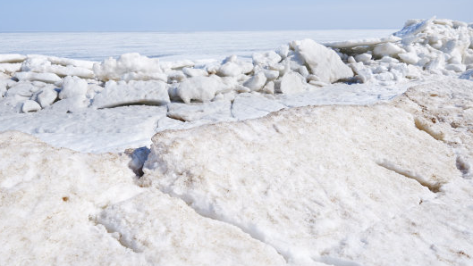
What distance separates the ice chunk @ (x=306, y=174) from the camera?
4.79m.
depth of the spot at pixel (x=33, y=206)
4.05m.
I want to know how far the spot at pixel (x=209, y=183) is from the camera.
4.48m.
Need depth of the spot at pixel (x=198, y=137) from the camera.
4.91m.
